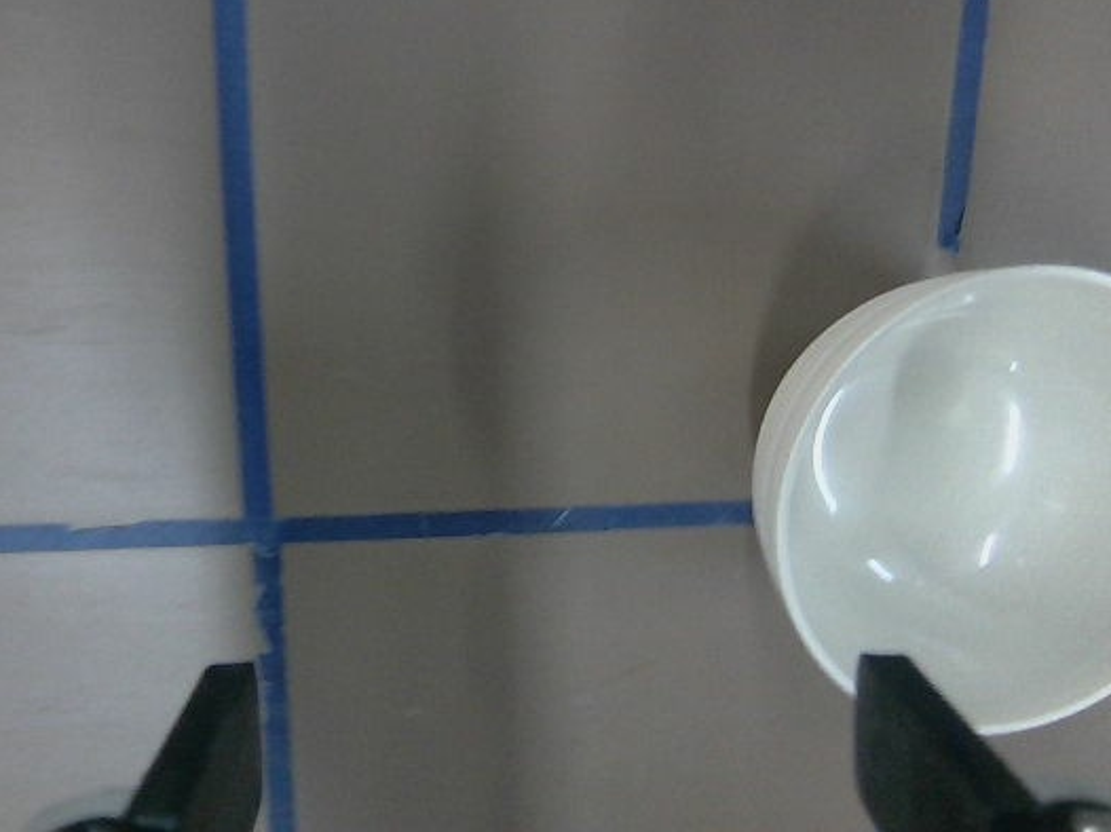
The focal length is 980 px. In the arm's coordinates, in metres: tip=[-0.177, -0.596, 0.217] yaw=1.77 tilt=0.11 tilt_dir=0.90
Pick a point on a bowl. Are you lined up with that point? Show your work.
Bowl: at (949, 482)
Going straight down, the gripper lands at: (466, 371)
Error right in the picture ≈ 0.184 m
Error up in the picture ≈ -0.044 m
Picture right, in the arm's axes = (cos(yaw), sin(yaw)) = (cos(1.77), sin(1.77)) = (-0.198, 0.980)
Picture up, in the arm's axes = (-sin(yaw), cos(yaw)) = (-0.980, -0.198)
Move = error right × picture right + error up × picture up = 0.184 × (-0.198, 0.980) + (-0.044) × (-0.980, -0.198) = (0.007, 0.189) m
Goal = tip + move = (-0.177, -0.596) + (0.007, 0.189) = (-0.170, -0.407) m
Length of the move = √(0.007² + 0.189²) = 0.189 m
Lined up (within 0.02 m)? 0.189 ≥ 0.02, so no
